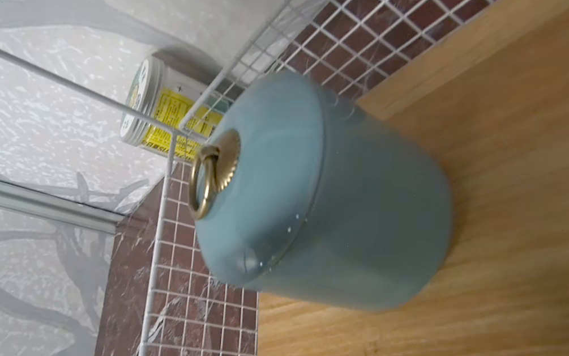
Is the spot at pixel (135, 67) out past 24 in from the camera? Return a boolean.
false
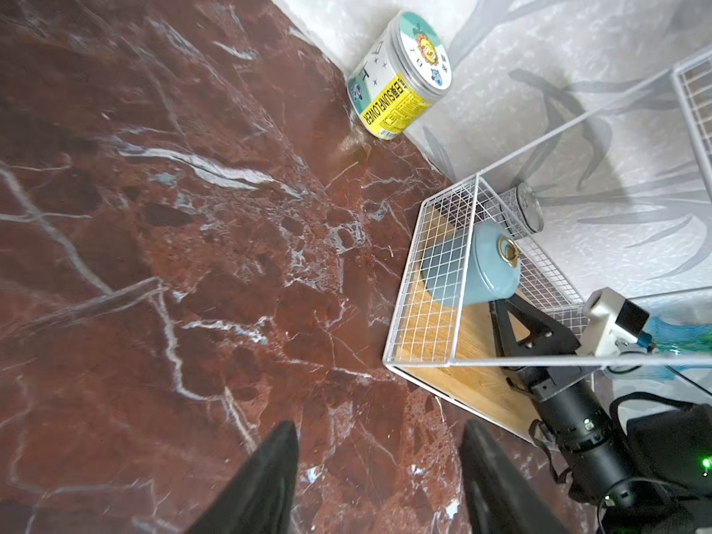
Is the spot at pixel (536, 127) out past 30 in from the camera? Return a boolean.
false
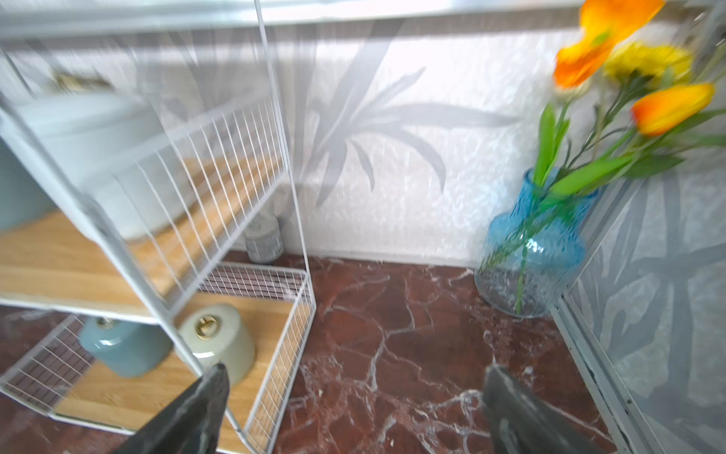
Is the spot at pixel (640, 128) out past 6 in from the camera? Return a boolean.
true
